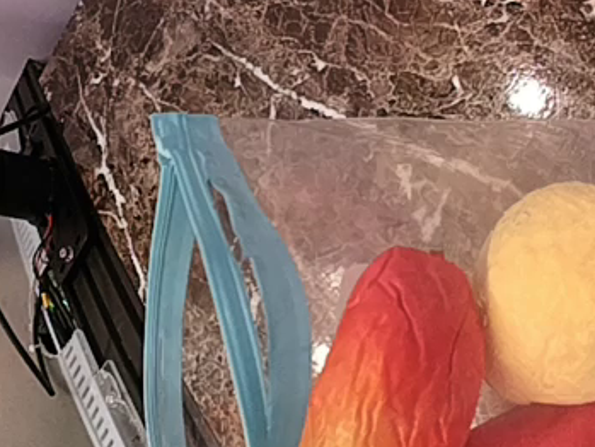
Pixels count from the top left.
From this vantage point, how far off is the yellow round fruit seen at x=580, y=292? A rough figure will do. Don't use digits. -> Sixteen centimetres.
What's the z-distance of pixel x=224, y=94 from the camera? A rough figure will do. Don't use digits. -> Forty centimetres.
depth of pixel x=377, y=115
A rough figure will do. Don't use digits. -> Thirty-one centimetres.
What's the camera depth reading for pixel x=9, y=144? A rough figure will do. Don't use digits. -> Sixty-three centimetres.
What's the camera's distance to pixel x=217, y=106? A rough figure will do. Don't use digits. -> Forty centimetres.
